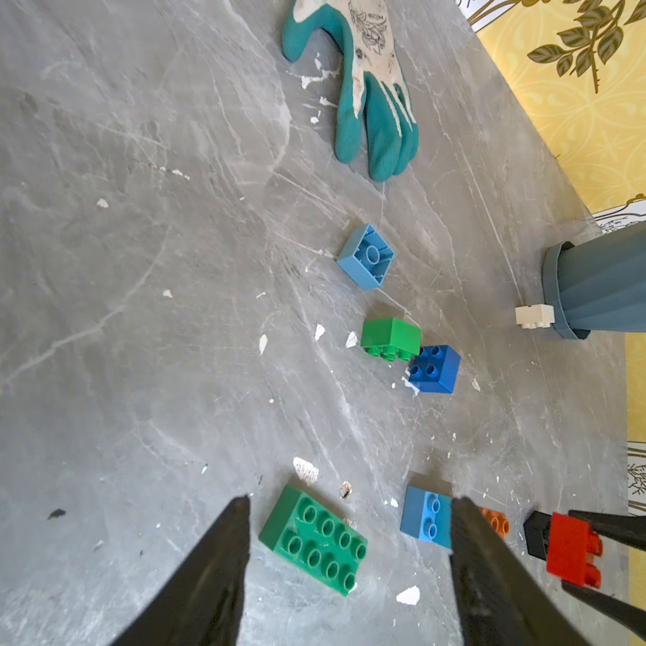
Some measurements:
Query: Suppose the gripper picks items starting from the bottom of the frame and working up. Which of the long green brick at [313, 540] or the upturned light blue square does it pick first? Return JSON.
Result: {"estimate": "the long green brick"}
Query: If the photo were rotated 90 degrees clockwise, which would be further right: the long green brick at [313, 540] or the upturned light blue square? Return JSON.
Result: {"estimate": "the upturned light blue square"}
